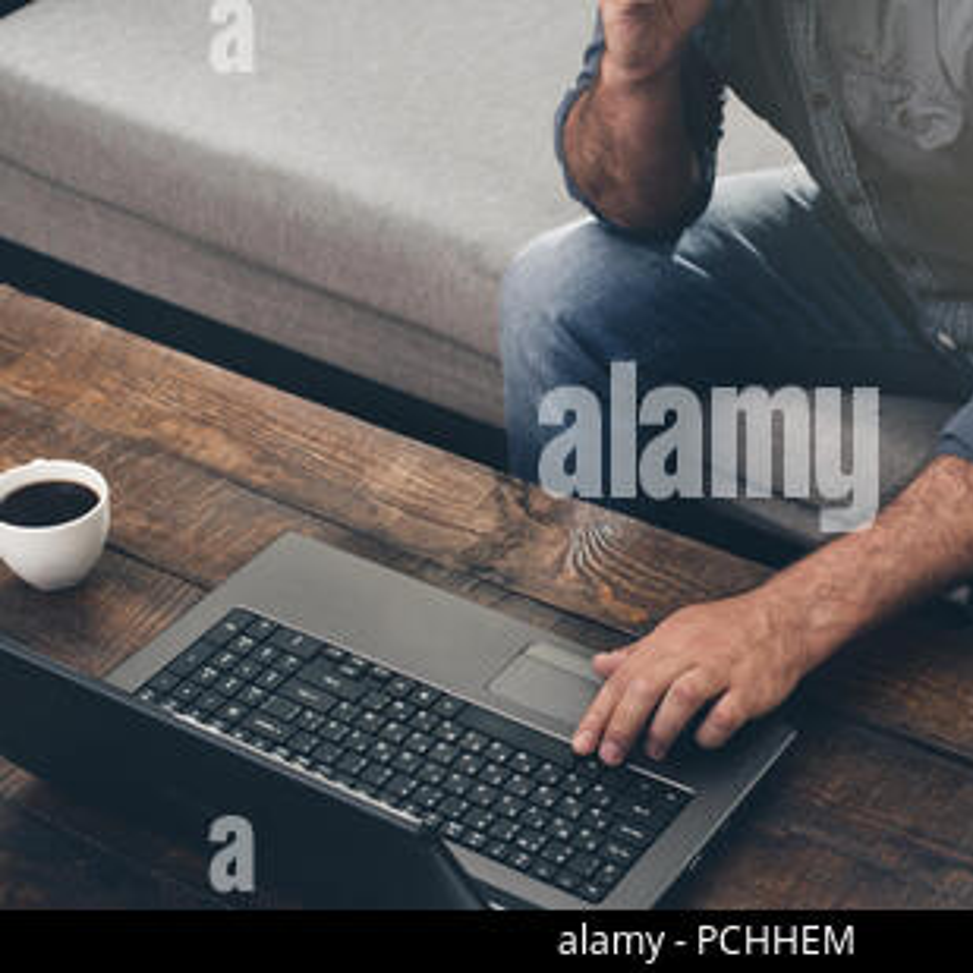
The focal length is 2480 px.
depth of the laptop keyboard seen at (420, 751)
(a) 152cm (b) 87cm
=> (a)
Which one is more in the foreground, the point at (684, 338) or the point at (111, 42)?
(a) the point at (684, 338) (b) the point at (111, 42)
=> (a)
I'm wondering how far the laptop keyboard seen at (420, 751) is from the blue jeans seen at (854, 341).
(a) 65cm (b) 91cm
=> (a)
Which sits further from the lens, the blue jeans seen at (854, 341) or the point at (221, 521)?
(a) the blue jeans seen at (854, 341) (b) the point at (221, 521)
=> (a)
